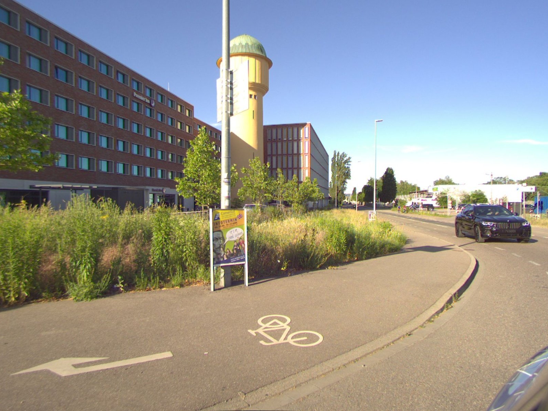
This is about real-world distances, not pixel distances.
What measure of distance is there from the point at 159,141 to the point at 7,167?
4485cm

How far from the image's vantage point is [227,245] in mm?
5571

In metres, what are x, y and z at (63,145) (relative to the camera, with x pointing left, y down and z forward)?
(23.05, -6.27, 35.80)

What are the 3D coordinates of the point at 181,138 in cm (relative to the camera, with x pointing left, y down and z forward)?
(1721, -1187, 6184)

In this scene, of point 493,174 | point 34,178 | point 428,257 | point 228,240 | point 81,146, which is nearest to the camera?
point 228,240

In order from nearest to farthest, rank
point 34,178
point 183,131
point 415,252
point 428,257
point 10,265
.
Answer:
point 10,265 → point 428,257 → point 415,252 → point 34,178 → point 183,131

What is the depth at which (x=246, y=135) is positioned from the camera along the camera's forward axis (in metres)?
72.5

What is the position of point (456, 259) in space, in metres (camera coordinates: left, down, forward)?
(-4.78, 1.35, 9.25)

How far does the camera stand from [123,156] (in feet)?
149

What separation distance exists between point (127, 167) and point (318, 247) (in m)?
44.5

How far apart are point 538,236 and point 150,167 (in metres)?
47.9

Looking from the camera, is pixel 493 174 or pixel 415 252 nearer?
pixel 415 252

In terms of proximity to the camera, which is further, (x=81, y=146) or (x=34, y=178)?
(x=81, y=146)

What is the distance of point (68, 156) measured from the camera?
36.6 m

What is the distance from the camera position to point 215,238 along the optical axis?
17.8 ft

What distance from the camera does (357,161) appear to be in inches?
2182

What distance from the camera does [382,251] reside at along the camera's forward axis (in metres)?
9.97

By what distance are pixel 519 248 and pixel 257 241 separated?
1079 cm

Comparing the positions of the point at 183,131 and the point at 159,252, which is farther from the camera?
the point at 183,131

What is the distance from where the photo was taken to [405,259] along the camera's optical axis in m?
8.90

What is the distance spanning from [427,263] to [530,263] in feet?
10.9

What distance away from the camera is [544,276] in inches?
302

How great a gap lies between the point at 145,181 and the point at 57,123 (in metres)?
16.5
